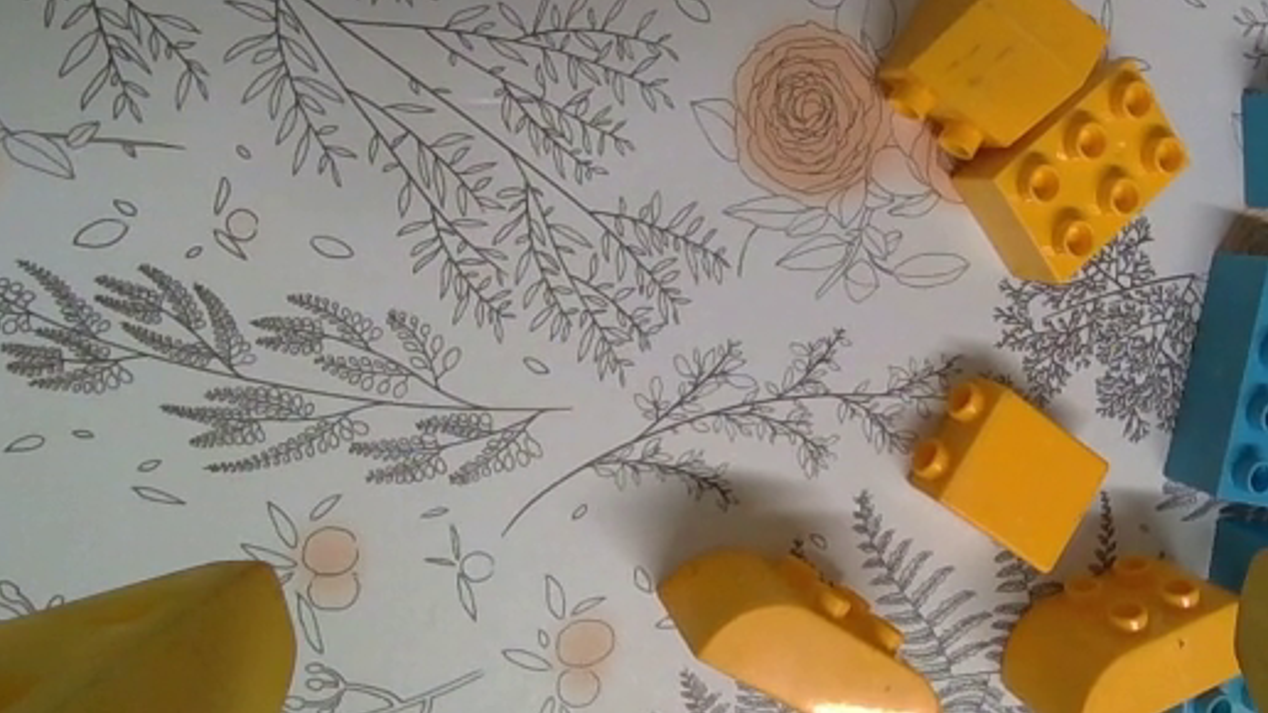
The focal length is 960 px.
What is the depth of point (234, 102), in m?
0.182
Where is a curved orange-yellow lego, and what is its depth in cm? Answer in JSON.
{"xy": [797, 652], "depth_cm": 19.3}
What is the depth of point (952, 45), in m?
0.206
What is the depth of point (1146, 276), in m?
0.256
